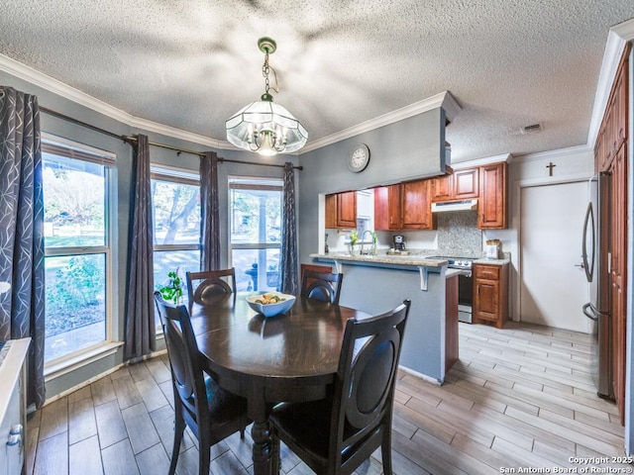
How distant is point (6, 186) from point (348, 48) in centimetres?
238

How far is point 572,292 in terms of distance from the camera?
3658 millimetres

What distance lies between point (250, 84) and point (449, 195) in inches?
136

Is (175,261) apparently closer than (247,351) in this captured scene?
No

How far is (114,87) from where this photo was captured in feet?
7.11

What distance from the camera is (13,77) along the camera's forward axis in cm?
190

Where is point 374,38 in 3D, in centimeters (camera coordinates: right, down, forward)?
(34, -117, 160)

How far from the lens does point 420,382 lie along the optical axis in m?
2.40

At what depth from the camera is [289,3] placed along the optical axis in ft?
4.45

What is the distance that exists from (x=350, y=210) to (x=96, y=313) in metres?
3.13

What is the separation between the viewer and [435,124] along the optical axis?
231cm

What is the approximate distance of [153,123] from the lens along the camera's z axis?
9.29ft

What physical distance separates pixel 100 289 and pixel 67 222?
674 millimetres

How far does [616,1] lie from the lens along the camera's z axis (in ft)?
4.39

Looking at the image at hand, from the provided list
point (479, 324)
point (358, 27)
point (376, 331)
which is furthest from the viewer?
point (479, 324)

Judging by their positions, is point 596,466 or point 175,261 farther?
point 175,261

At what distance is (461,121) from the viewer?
9.09 feet

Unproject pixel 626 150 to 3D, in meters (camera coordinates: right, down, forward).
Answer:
(1.87, -0.52, 1.64)

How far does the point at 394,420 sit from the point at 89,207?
3.07m

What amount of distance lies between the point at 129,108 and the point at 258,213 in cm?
169

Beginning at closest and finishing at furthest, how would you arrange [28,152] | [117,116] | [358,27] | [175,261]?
[358,27]
[28,152]
[117,116]
[175,261]

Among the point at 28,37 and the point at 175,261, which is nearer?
the point at 28,37

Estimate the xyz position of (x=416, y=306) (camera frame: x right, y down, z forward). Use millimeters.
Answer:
(919, 635, 2510)
